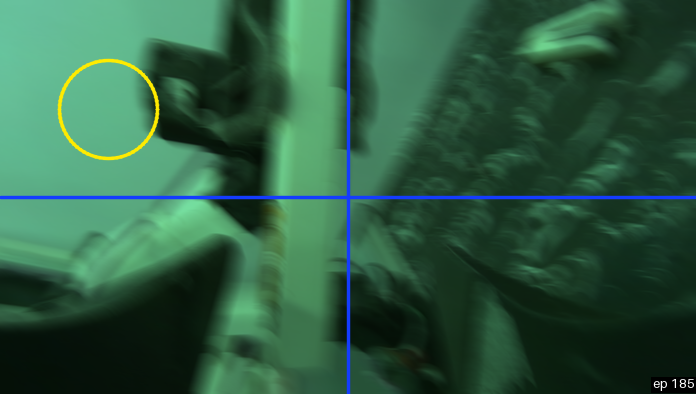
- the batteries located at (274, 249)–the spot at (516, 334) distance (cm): 8.0
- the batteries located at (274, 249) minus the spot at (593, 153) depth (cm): -24.0
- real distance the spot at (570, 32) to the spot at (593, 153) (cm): 14.9
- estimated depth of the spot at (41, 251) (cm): 65.1
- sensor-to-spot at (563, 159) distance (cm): 39.5
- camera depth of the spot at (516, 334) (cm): 7.3
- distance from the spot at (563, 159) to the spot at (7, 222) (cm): 86.2
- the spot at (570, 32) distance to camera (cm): 41.0
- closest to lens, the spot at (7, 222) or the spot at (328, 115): spot at (328, 115)
